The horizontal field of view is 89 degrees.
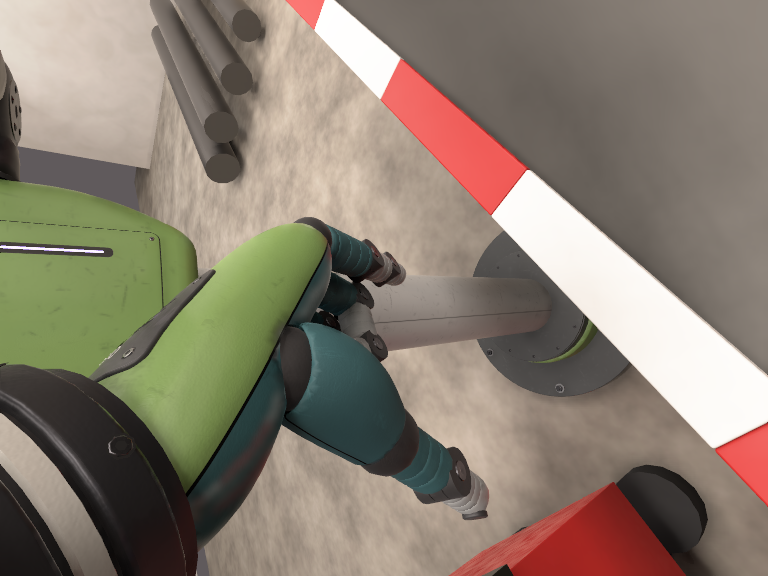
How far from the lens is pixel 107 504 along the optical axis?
5.4 cm

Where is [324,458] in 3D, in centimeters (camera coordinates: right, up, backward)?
(-33.2, -95.1, -217.1)

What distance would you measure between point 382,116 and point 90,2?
192.67 inches

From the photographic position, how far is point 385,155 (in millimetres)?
1778

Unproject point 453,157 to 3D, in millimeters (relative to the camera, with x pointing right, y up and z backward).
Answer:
(69, 129, -384)

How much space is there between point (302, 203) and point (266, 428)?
239.3cm

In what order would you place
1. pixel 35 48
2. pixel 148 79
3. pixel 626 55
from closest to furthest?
pixel 626 55 → pixel 35 48 → pixel 148 79

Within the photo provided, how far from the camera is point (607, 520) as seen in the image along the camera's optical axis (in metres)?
0.792

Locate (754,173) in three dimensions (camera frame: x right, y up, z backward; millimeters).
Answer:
(214, 66, -225)

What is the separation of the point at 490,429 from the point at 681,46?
4.226 ft

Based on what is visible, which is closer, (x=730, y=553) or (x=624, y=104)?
(x=624, y=104)

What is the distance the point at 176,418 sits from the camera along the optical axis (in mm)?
70

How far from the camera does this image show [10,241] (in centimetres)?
34.1

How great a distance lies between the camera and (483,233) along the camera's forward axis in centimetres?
137.4

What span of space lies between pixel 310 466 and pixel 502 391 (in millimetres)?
1459

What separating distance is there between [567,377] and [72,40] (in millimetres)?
6298

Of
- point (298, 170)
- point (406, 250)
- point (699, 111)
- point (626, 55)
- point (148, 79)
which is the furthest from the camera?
point (148, 79)

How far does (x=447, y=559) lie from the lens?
4.909 feet

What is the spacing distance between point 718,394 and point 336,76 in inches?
88.69

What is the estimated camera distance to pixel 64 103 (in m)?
4.980

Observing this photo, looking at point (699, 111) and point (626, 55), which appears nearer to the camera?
point (699, 111)

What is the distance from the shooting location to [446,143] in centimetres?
39.1
